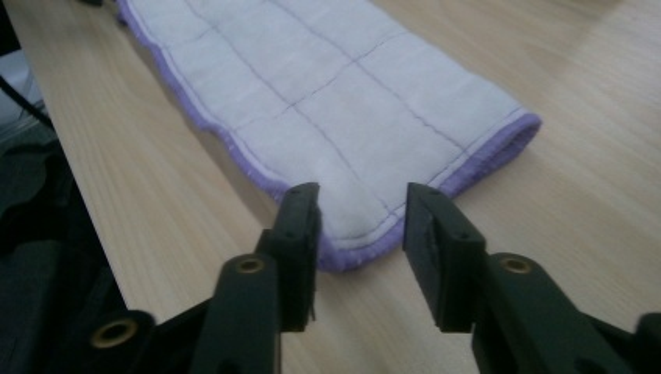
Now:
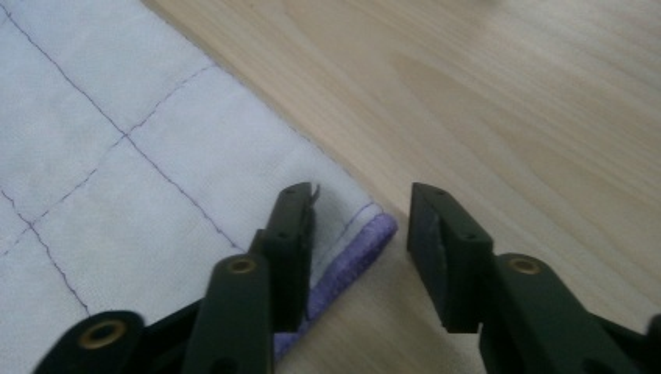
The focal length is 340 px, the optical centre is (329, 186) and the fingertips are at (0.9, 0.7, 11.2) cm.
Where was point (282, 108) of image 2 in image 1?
[458, 56]
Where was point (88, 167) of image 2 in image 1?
[330, 76]
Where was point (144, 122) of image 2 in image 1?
[366, 54]
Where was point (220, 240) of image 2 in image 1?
[418, 122]
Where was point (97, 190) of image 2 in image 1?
[338, 87]
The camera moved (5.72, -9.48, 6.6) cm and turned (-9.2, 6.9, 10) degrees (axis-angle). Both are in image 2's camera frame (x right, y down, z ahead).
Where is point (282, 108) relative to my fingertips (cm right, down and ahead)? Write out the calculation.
Same point in image 1: (458, 56)
Lens distortion: small
Without the rotation = (458, 56) rotated by (9.2, -6.9, -10) degrees = (392, -24)
Disparity in y = -24 - 108 = -132 px
Pixels from centre = -24 - 186 = -210 px
Depth = (focal length · move down - pixels from centre · move ahead) / disparity = (340 · (-9.48) - (-210) · 6.6) / (-132) = (-3223.2 - (-1386)) / (-132) = -1837.2 / (-132) = 13.9 cm
Right of the camera = (x - centre x) · depth / focal length = (282 - 329) · 13.9 / 340 = -1.9 cm
Down from the camera = (y - centre y) · depth / focal length = (108 - 186) · 13.9 / 340 = -3.2 cm
From the fingertips = (right, down, depth) - fingertips = (-1.9, -3.2, 13.9) - (0.9, 0.7, 11.2) = (-2.8, -3.9, 2.7) cm
Between the fingers? no
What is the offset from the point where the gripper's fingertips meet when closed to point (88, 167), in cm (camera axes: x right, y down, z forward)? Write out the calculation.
Same point in image 1: (330, 76)
Lens distortion: small
Without the rotation = (330, 76) rotated by (9.2, -6.9, -10) degrees = (262, 16)
Disparity in x = 262 - 88 = 174 px
Pixels from centre = 262 - 329 = -67 px
Depth = (focal length · move right - pixels from centre · move ahead) / disparity = (340 · 5.72 - (-67) · 6.6) / 174 = (1944.8 - (-442.2)) / 174 = 2387 / 174 = 13.7 cm
Right of the camera = (x - centre x) · depth / focal length = (88 - 329) · 13.7 / 340 = -9.7 cm
Down from the camera = (y - centre y) · depth / focal length = (167 - 186) · 13.7 / 340 = -0.8 cm
From the fingertips = (right, down, depth) - fingertips = (-9.7, -0.8, 13.7) - (0.9, 0.7, 11.2) = (-10.6, -1.5, 2.5) cm
Between the fingers? no
